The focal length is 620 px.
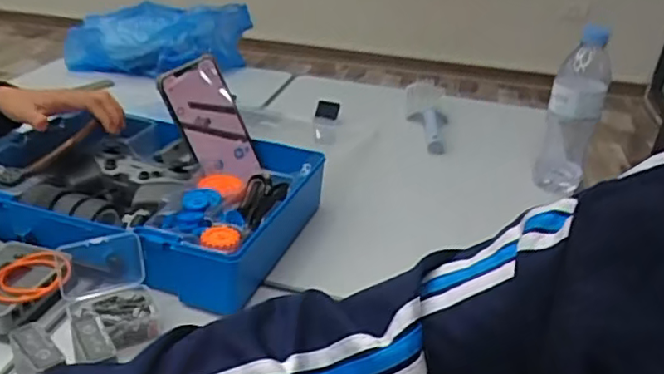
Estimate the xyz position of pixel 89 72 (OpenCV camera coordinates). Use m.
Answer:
(-0.484, -0.227, 1.212)

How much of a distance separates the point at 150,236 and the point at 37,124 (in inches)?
9.83

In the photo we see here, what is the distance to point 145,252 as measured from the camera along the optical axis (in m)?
0.582

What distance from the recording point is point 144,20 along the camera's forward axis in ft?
3.869

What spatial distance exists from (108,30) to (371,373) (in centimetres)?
103.2

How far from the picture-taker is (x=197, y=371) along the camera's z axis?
0.316 metres

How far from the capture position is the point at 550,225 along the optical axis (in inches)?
12.02

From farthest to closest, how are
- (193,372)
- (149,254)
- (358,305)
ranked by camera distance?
(149,254), (358,305), (193,372)

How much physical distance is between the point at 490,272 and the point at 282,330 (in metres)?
0.115

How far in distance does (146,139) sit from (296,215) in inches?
9.67

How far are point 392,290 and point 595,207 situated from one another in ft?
0.405

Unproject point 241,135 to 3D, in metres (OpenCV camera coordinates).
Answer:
(-0.113, -0.064, 0.771)

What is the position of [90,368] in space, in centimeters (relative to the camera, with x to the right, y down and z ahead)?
(-12.5, 9.4, 30.7)

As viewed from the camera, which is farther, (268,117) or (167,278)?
(268,117)

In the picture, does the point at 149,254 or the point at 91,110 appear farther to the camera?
the point at 91,110

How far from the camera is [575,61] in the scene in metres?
0.802

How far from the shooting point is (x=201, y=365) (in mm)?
318

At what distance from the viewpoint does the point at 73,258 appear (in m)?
0.581

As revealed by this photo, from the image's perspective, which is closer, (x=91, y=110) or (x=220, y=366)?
(x=220, y=366)

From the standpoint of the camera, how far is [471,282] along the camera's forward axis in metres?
0.321

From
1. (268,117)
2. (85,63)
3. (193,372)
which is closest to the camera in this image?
(193,372)

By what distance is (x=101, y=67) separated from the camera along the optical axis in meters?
1.197

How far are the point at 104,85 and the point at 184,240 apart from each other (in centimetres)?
71.2
